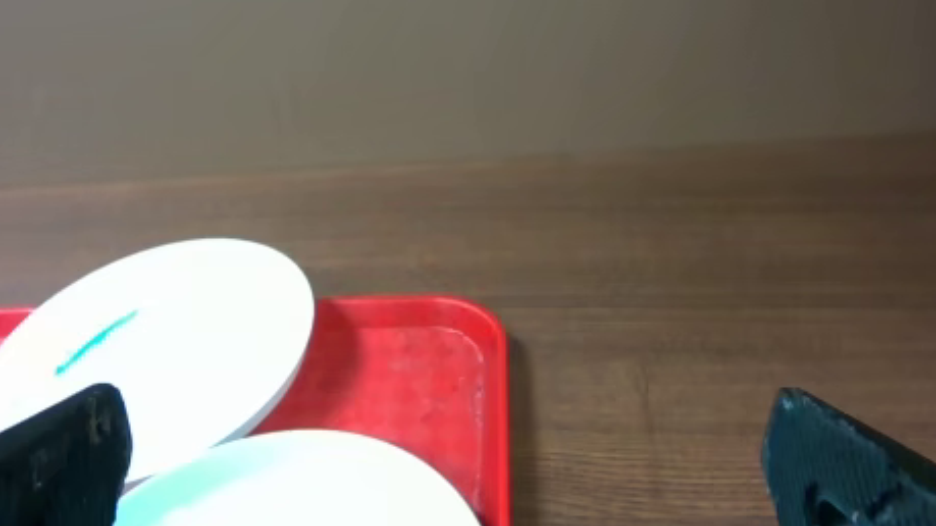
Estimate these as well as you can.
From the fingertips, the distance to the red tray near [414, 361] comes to 295 millimeters.
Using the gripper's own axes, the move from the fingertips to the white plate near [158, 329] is 182 millimeters left, 188 millimeters down and 262 millimeters forward.
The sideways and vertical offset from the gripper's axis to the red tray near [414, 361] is 20 millimeters left and 184 millimeters down.
